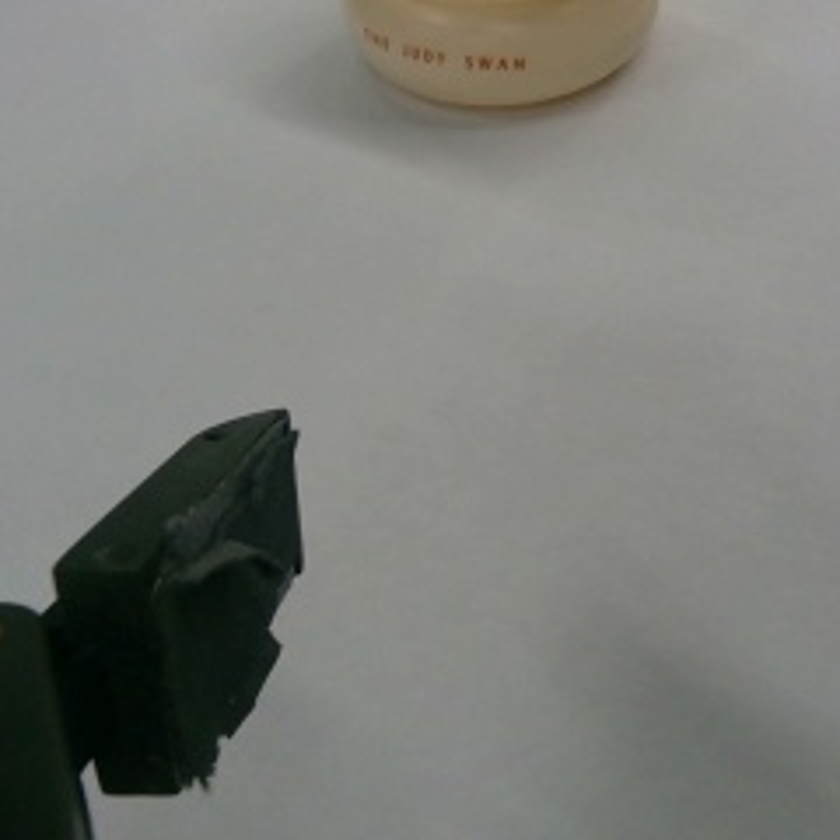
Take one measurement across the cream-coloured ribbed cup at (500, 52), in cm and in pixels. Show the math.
Physical span: about 8.3 cm
Endpoints: (365, 52), (635, 52)
Span in pixels = 635 - 365 = 270 px
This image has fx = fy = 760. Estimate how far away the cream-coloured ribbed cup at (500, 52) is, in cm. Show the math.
Depth = focal length * physical span / span in pixels = 760 * 8.3 / 270 = 23.4 cm
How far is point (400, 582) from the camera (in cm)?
15.5
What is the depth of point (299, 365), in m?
0.188
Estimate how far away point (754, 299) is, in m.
0.193
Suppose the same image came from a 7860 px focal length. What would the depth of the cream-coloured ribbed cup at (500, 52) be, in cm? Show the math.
Depth = focal length * physical span / span in pixels = 7860 * 8.3 / 270 = 241.6 cm
